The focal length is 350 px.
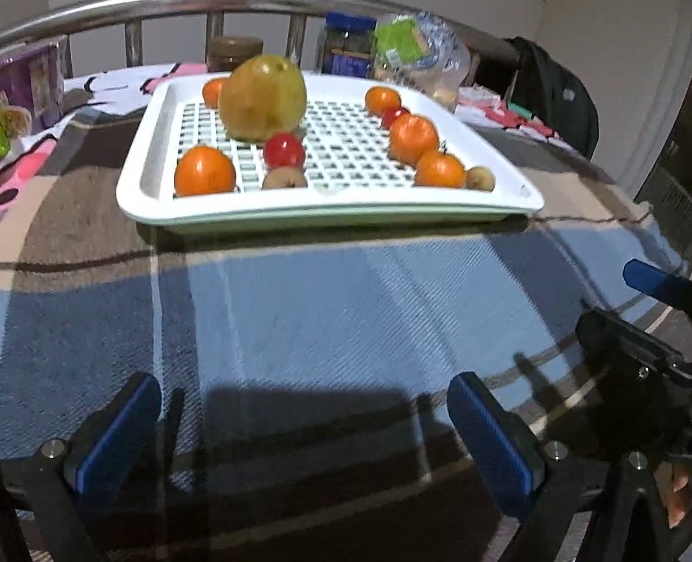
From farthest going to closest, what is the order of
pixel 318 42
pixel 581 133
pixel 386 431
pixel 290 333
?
pixel 581 133 → pixel 318 42 → pixel 290 333 → pixel 386 431

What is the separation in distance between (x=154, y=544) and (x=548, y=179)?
20.05 inches

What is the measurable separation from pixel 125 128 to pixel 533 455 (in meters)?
0.37

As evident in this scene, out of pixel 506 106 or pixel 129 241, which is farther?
pixel 506 106

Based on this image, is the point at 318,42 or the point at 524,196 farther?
the point at 318,42

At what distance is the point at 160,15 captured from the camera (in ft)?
1.22

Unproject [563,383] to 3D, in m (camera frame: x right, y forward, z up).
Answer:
(0.136, 0.176, -0.063)

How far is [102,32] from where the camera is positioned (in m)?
0.92

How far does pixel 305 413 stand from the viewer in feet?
0.45

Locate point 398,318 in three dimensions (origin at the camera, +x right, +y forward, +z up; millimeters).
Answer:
(28, 182, -20)

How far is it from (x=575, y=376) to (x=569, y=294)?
79 millimetres

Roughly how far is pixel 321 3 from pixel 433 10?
4.450 feet

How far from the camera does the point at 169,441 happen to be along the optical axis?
11.2 cm

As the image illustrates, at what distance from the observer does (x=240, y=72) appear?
0.694ft

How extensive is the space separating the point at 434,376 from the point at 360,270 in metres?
0.07

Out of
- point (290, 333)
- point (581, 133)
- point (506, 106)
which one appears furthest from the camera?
point (581, 133)

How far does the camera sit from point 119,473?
0.217 ft

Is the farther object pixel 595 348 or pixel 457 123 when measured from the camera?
pixel 457 123

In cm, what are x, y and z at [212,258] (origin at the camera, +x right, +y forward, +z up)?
(-7.3, 18.0, 1.2)

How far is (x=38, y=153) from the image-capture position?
0.21 meters

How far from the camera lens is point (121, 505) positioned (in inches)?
3.46

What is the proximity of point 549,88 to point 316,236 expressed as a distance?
2.575 ft

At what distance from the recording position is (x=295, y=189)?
0.17m
